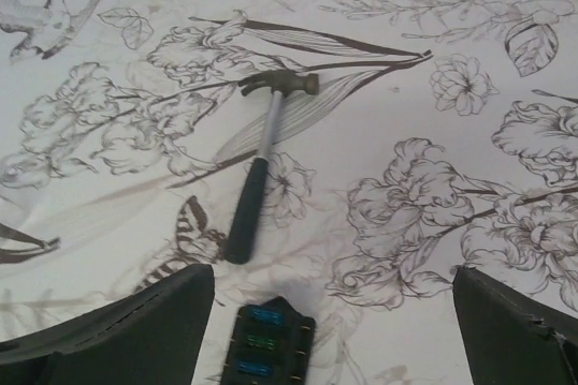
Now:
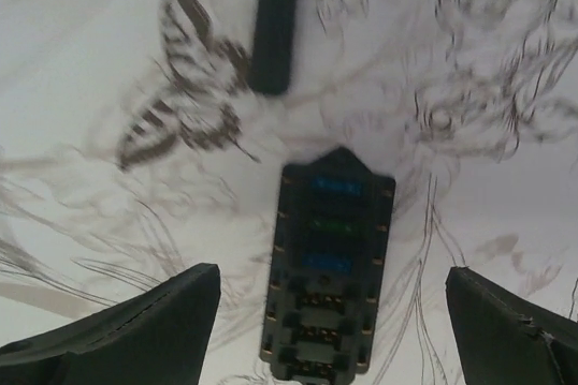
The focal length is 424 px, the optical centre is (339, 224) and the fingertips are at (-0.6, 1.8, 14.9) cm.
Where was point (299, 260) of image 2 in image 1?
[237, 369]
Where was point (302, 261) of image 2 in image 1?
[237, 367]
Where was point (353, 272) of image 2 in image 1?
[273, 377]
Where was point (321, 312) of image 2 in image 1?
out of view
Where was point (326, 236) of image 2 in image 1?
[255, 349]
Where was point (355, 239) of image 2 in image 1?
[277, 355]
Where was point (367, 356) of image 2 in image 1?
out of view
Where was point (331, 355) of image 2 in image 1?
out of view
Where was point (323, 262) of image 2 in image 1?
[252, 367]
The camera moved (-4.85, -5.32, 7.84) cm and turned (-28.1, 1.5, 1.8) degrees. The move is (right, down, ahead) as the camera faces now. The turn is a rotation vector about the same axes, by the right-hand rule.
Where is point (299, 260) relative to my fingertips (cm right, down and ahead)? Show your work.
Match in image 1: (237, 369)
Lens distortion: small
With the camera's turn undone = (237, 369) rotated by (28.1, -1.5, -1.8) degrees = (231, 159)
Parallax in y = 159 − 260 = -101 px
Pixels from centre = 159 − 224 = -65 px
Depth = (focal length × move down − pixels from centre × move ahead) / parallax = (424 × (-5.32) − (-65) × 7.84) / (-101) = (-2255.68 − (-509.6)) / (-101) = -1746.08 / (-101) = 17.3 cm
Right of the camera = (x − centre x) × depth / focal length = (299 − 339) × 17.3 / 424 = -1.6 cm
Down from the camera = (y − centre y) × depth / focal length = (260 − 224) × 17.3 / 424 = 1.5 cm
From the fingertips = (right, down, depth) − fingertips = (-1.6, 1.5, 17.3) − (-0.6, 1.8, 14.9) = (-1.0, -0.3, 2.4) cm
Would the fingertips close on that exact spot? no
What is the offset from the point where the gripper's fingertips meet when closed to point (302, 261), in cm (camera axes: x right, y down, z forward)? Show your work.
Match in image 1: (237, 367)
Lens distortion: small
With the camera's turn undone = (237, 367) rotated by (28.1, -1.5, -1.8) degrees = (231, 157)
Parallax in y = 157 − 261 = -104 px
Pixels from centre = 157 − 224 = -67 px
Depth = (focal length × move down − pixels from centre × move ahead) / parallax = (424 × (-5.32) − (-67) × 7.84) / (-104) = (-2255.68 − (-525.28)) / (-104) = -1730.4 / (-104) = 16.6 cm
Right of the camera = (x − centre x) × depth / focal length = (302 − 339) × 16.6 / 424 = -1.4 cm
Down from the camera = (y − centre y) × depth / focal length = (261 − 224) × 16.6 / 424 = 1.4 cm
From the fingertips = (right, down, depth) − fingertips = (-1.4, 1.4, 16.6) − (-0.6, 1.8, 14.9) = (-0.8, -0.4, 1.7) cm
Would the fingertips close on that exact spot? maybe
